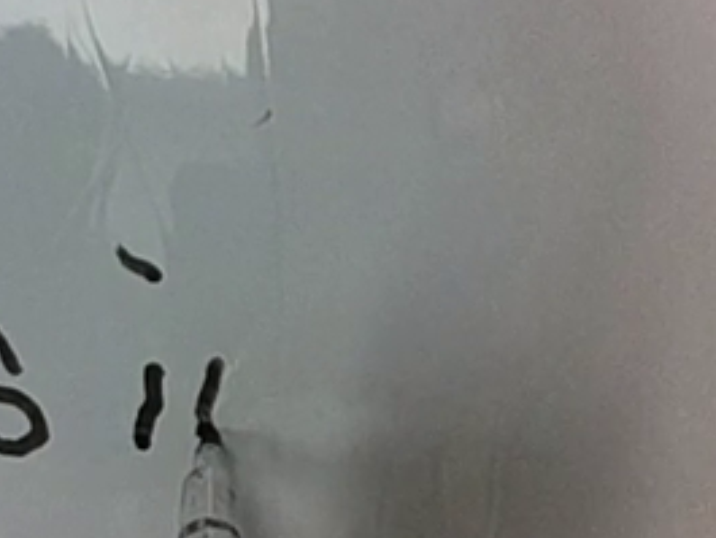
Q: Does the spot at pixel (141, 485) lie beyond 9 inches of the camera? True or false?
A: false
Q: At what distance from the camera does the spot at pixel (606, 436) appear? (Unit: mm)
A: Estimated at 145 millimetres.
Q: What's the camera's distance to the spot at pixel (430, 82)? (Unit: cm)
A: The depth is 12.8 centimetres.
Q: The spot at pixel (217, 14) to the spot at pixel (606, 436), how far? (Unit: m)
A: 0.088 metres or so.
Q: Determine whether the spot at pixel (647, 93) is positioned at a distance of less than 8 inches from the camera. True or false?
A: true
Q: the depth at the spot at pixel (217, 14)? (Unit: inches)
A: 4.9 inches, roughly.
